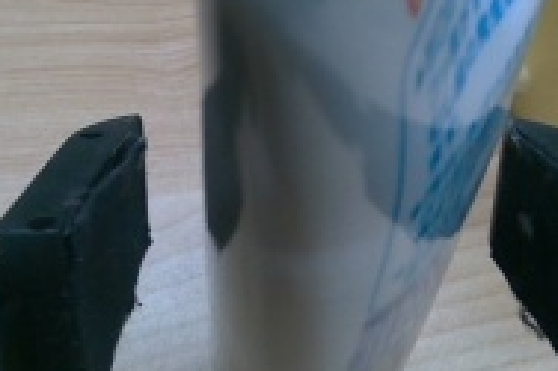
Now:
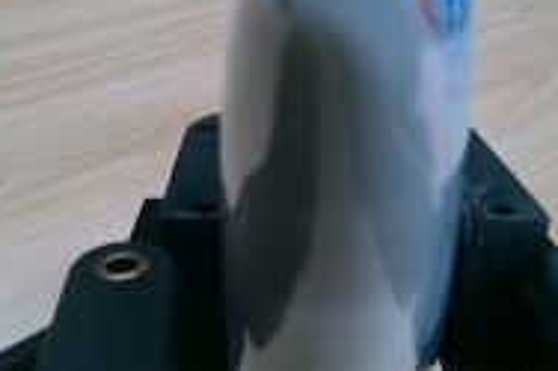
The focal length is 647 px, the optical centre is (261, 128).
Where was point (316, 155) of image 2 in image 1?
moved
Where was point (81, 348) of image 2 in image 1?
on the gripper
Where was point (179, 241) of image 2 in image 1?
on the gripper
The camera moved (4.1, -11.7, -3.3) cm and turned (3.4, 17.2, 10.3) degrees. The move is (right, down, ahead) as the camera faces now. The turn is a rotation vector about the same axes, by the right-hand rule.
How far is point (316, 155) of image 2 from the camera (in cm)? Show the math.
Same point in image 1: it moved, so can't triangulate
Depth ≈ 6.7 cm
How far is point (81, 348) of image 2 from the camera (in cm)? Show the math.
Same point in image 1: it moves with the camera, so can't triangulate
Depth ≈ 6.1 cm
